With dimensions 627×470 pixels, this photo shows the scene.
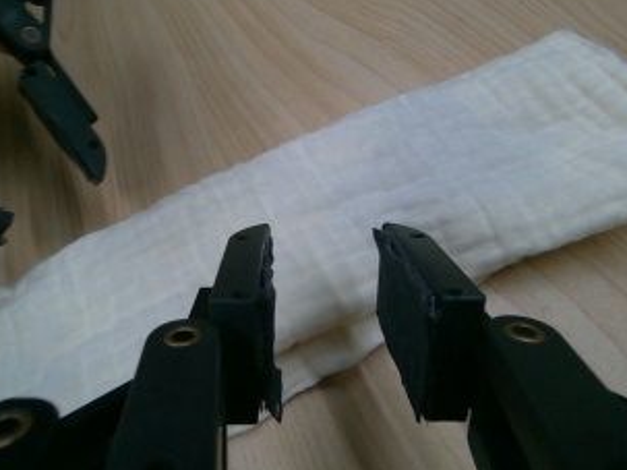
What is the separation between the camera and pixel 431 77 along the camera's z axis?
183 millimetres

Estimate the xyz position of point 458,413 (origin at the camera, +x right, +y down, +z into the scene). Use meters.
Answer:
(0.024, 0.029, 0.075)

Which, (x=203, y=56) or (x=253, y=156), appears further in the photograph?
(x=203, y=56)

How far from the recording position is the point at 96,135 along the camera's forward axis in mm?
144

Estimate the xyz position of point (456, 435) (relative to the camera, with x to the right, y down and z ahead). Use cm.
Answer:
(3.6, 5.1, 11.7)

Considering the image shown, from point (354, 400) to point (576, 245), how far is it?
8.2cm

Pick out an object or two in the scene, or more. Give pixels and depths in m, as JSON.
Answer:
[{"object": "cloth", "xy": [387, 179], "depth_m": 0.141}]

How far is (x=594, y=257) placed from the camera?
0.454 feet

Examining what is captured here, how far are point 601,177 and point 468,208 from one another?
0.046m

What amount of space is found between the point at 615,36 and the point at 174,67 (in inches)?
7.27

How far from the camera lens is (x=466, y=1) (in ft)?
0.671

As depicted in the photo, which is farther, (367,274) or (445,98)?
(445,98)

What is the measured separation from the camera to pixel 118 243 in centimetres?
14.8

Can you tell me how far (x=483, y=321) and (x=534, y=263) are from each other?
7.8 centimetres

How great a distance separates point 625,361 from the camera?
0.123 meters

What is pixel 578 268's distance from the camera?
0.137 meters

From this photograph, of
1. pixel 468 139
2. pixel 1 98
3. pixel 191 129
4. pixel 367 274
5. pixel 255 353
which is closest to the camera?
pixel 255 353

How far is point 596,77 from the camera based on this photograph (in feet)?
0.534
